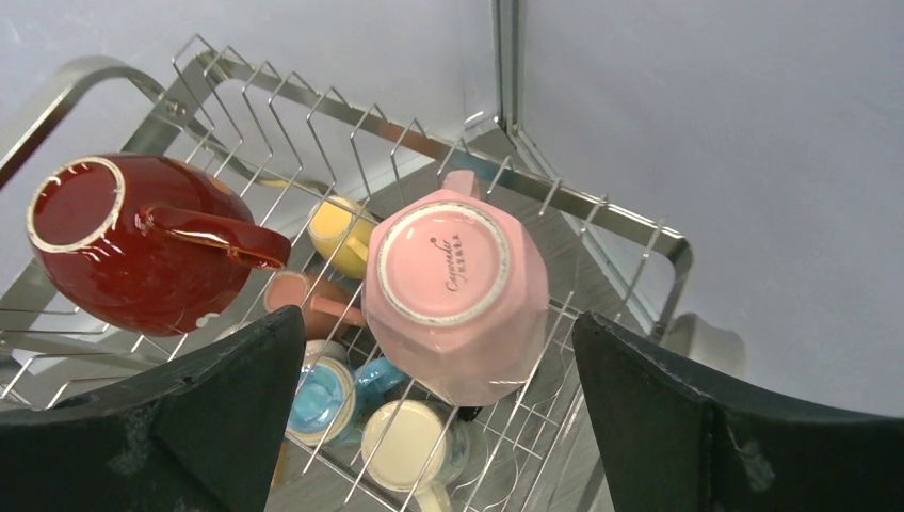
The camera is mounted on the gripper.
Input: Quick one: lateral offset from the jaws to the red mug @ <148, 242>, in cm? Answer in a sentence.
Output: I need to move sideways to line up with the red mug @ <148, 242>, and the move is 15.3 cm to the left.
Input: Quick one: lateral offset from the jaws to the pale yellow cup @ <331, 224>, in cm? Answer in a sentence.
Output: I need to move sideways to line up with the pale yellow cup @ <331, 224>, and the move is 12.5 cm to the left.
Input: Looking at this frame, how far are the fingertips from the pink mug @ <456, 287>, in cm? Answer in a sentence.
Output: The straight-line distance between the gripper tips and the pink mug @ <456, 287> is 1.8 cm.
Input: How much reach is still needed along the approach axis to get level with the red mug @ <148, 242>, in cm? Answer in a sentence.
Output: Looking down the gripper's axis, the fingertips are behind the red mug @ <148, 242> by 8.0 cm.
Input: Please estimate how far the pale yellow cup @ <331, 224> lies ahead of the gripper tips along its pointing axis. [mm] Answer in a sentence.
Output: Looking down the gripper's axis, the fingertips are behind the pale yellow cup @ <331, 224> by 282 mm.
